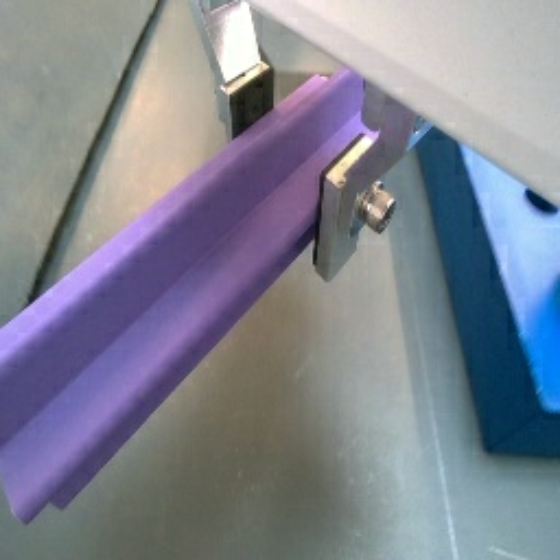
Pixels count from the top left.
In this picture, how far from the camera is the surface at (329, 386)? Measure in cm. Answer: 19.8 cm
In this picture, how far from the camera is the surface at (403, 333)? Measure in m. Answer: 0.213 m
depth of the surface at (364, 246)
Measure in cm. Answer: 24.5 cm
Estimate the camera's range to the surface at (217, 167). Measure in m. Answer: 0.126 m
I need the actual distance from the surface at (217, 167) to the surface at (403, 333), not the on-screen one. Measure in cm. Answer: 14.6 cm
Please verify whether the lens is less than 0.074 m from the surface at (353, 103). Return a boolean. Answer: False
